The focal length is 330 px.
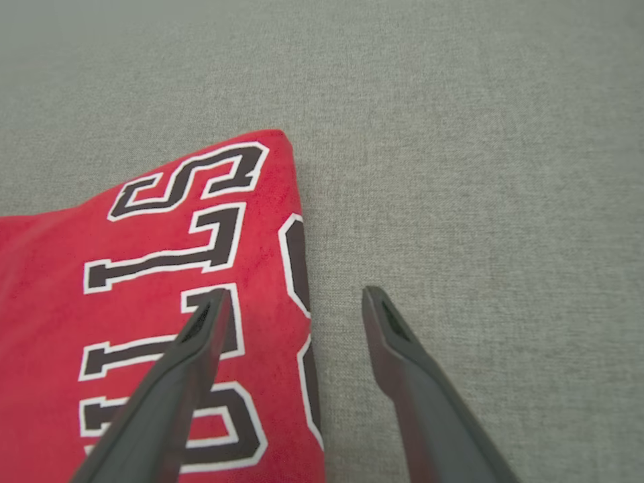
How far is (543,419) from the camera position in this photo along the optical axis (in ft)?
0.390

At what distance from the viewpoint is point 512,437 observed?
118 mm

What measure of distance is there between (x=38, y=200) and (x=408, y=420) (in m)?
0.240

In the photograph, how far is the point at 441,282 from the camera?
0.142m

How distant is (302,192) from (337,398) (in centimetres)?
9.5

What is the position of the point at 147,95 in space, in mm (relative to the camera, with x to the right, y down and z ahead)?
(-124, -104, 223)

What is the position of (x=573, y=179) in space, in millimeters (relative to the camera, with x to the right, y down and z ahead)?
(114, -28, 158)

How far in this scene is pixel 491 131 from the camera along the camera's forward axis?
174 mm

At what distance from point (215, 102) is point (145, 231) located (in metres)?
0.117

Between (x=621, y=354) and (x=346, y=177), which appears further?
(x=346, y=177)

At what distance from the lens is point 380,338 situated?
0.091 m

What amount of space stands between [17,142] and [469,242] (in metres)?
0.319

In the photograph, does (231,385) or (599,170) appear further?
(599,170)

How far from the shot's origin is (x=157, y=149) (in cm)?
19.5

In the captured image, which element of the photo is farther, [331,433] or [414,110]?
[414,110]

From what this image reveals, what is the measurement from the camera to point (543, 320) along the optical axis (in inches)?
5.22

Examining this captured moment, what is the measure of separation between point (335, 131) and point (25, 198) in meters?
0.204

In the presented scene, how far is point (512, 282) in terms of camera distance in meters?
0.140

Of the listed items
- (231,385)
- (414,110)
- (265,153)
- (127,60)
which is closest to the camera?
(231,385)

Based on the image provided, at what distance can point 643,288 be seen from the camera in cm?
13.5

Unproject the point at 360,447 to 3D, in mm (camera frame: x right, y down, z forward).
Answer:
(14, 74, 120)

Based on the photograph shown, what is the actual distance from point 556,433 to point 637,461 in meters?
0.027

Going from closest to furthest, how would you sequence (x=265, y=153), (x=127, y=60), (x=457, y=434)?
(x=457, y=434)
(x=265, y=153)
(x=127, y=60)
